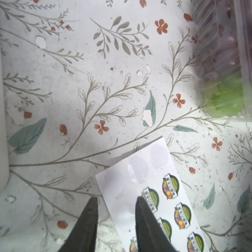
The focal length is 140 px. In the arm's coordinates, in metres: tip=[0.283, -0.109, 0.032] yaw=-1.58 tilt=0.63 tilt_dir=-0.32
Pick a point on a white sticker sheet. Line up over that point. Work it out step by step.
White sticker sheet: pixel (146, 174)
Spot straight below the gripper: (113, 190)
Offset right in the picture ~ 0.031 m
Offset up in the picture ~ 0.011 m
Picture right, in the arm's axes = (cos(yaw), sin(yaw)) = (cos(-1.58), sin(-1.58)) = (-0.009, -1.000)
Picture up, in the arm's axes = (-sin(yaw), cos(yaw)) = (1.000, -0.009)
Move = offset right * picture right + offset up * picture up = 0.031 * (-0.009, -1.000) + 0.011 * (1.000, -0.009) = (0.011, -0.031) m
Target = tip + move = (0.283, -0.109) + (0.011, -0.031) = (0.294, -0.140) m
Distance to move = sqrt(0.011**2 + (-0.031)**2) = 0.033 m
Already lined up (within 0.02 m)? 0.033 >= 0.02, so no
